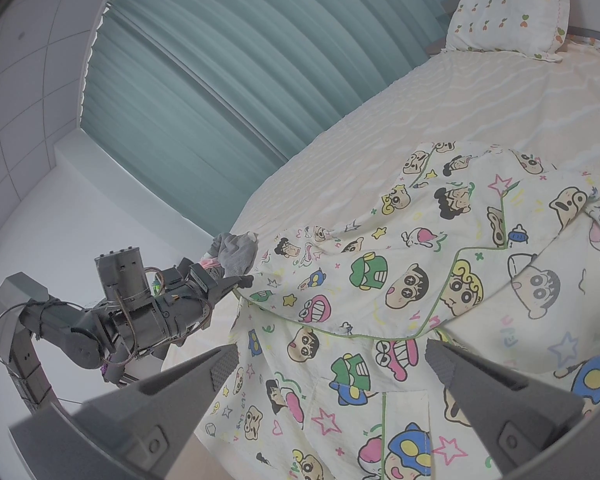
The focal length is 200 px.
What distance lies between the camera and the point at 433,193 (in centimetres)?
21.8

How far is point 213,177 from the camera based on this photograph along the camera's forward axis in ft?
6.39

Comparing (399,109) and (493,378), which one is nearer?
(493,378)

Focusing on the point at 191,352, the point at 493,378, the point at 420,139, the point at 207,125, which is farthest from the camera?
the point at 207,125

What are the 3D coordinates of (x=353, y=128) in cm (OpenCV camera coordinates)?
(20.6, -45.4, 73.8)

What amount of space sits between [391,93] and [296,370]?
40.25 inches

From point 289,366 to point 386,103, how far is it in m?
0.89

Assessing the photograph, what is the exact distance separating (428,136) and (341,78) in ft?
3.93

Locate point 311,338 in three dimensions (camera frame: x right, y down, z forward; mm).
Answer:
(13, 127, 243)

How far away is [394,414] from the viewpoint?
0.398ft

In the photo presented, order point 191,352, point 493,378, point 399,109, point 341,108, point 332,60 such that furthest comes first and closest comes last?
point 341,108, point 332,60, point 191,352, point 399,109, point 493,378

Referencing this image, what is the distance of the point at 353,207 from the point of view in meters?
0.36

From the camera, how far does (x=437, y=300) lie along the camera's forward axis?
0.501 feet

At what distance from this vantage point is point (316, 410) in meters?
0.17

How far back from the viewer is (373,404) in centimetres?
14.0

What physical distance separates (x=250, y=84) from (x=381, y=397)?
5.786 feet

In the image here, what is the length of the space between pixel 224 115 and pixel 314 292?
5.675 feet

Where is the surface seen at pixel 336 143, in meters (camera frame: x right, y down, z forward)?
(0.143, -0.394, 0.764)

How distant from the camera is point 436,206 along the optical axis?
21.0cm

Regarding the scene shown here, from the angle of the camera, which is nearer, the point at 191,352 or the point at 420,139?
the point at 420,139

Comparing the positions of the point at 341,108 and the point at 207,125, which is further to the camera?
the point at 207,125

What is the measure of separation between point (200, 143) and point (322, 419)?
2.09 m

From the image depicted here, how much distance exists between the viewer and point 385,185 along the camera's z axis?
1.078 ft
